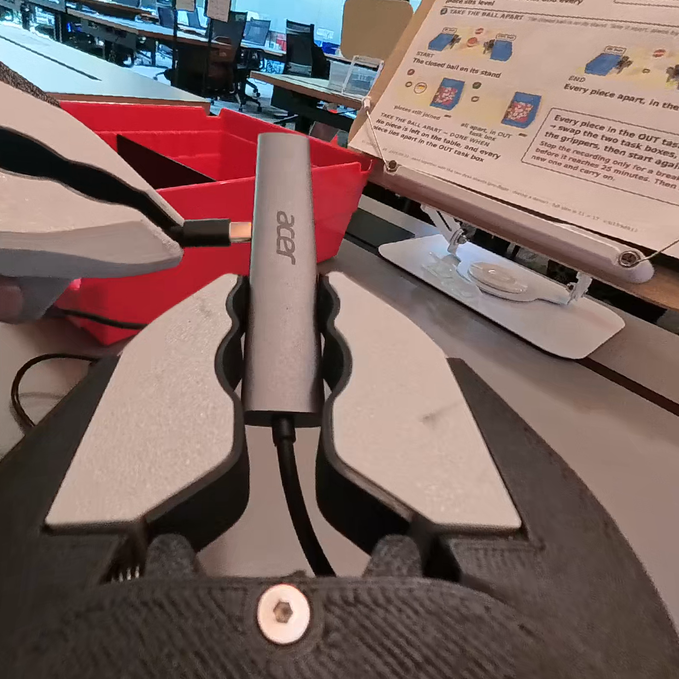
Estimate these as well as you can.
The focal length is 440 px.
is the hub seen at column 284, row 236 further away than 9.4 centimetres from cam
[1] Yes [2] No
1
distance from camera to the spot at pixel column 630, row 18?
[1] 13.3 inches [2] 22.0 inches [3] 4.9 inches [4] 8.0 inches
1
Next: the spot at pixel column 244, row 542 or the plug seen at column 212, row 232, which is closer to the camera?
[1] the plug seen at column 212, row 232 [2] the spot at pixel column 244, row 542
1
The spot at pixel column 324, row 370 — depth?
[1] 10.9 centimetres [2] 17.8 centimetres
1
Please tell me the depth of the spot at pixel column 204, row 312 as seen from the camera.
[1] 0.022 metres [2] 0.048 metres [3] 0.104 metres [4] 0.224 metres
3
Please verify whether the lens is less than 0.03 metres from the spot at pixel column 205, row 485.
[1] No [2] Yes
1
